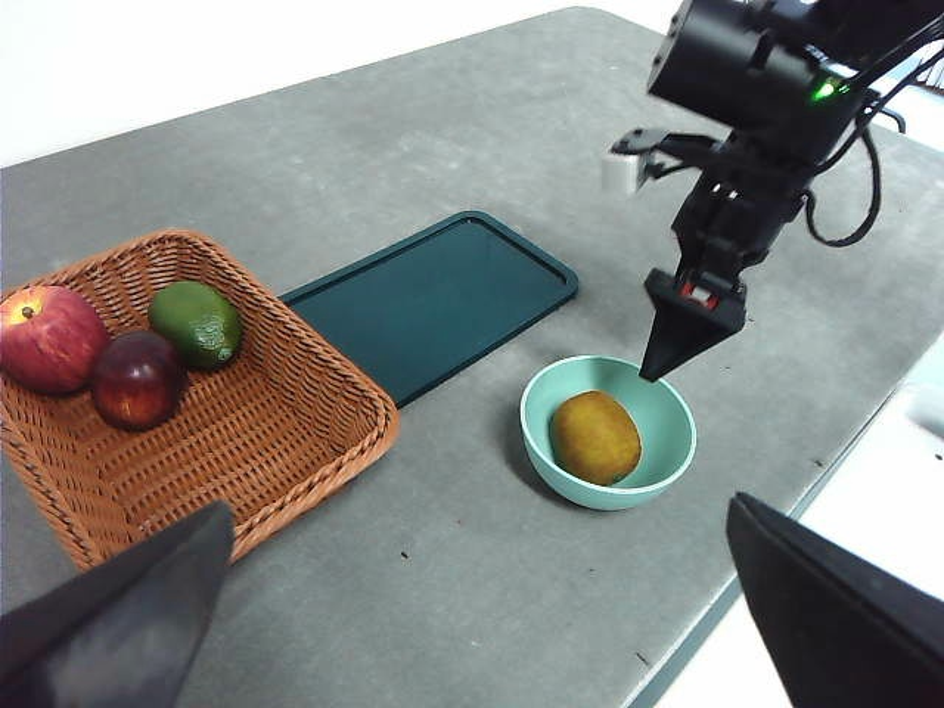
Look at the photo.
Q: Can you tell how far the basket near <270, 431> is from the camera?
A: 488 mm
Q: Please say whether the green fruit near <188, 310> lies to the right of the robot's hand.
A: No
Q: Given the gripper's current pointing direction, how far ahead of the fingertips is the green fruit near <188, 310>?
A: 365 mm
